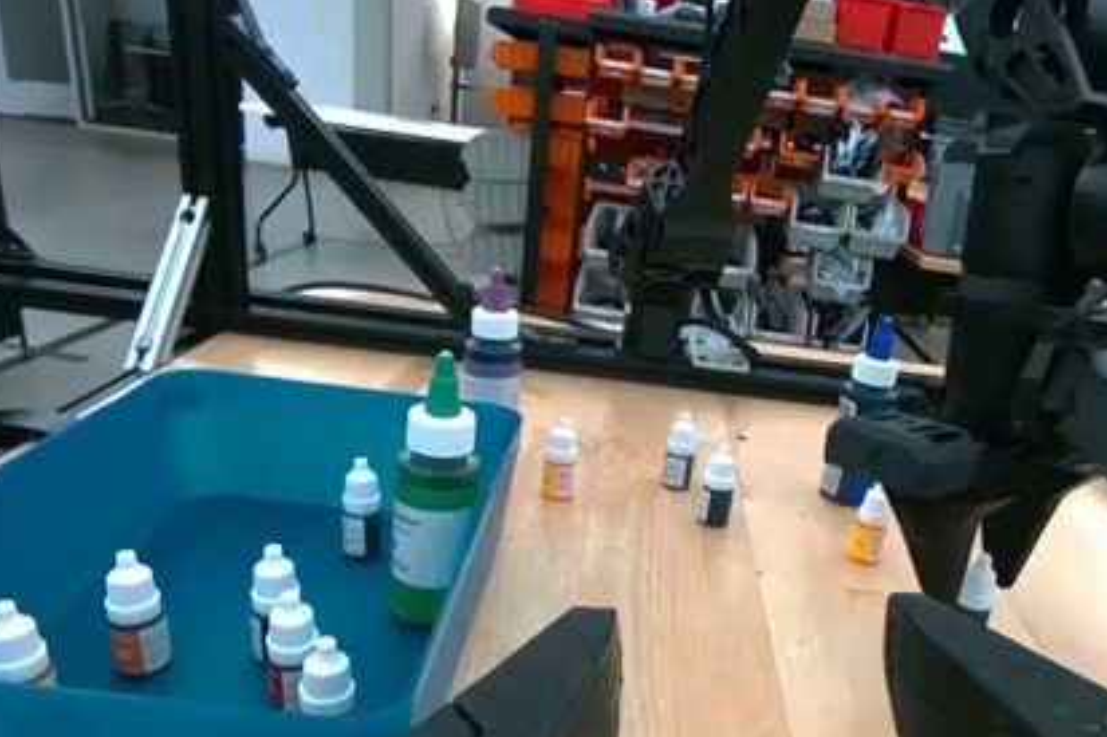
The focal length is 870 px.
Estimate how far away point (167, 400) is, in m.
0.42
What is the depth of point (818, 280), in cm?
229.1
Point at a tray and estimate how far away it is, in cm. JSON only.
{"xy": [194, 473], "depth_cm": 44.6}
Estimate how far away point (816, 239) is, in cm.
222.4
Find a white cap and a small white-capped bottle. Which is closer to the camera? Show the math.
White cap: pixel (325, 687), depth ≈ 27.3 cm
Small white-capped bottle: pixel (140, 636), depth ≈ 31.4 cm
Compare the depths: 27.3 < 31.4
Answer: white cap
